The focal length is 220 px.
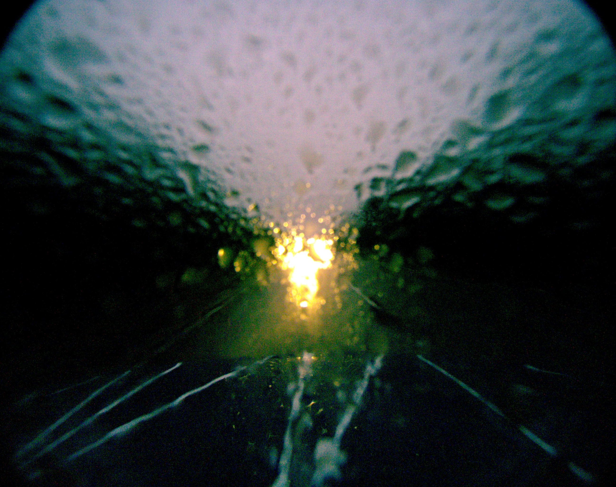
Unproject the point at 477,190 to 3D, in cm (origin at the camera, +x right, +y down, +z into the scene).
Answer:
(1164, -380, 1494)

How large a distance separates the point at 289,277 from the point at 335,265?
638 centimetres

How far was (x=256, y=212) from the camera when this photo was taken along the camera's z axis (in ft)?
156

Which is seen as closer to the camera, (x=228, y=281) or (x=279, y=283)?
(x=279, y=283)

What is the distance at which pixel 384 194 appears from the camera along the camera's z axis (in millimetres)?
29577

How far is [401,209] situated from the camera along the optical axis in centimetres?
2380

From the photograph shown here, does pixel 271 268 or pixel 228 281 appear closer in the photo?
pixel 228 281

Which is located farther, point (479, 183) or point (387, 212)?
point (387, 212)

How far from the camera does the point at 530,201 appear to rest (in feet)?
32.1

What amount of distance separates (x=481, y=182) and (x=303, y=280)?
542 inches

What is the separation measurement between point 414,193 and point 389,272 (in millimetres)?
12061

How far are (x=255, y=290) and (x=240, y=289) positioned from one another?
853 mm

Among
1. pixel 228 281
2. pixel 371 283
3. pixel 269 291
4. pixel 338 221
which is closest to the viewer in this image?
pixel 269 291

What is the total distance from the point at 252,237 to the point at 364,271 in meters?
22.5

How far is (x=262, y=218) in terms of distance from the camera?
1996 inches

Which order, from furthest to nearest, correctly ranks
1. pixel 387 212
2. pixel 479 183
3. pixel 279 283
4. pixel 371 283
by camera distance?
1. pixel 387 212
2. pixel 479 183
3. pixel 279 283
4. pixel 371 283

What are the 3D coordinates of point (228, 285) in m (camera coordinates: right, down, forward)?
(-3.39, 1.65, 9.04)

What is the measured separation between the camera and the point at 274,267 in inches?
642

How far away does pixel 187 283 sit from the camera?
12.9 m

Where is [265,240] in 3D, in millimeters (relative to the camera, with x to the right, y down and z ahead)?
(-7840, -1055, 38692)

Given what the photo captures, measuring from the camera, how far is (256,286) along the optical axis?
28.5 ft

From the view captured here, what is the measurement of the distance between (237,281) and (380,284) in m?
6.26

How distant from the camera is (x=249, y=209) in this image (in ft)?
154
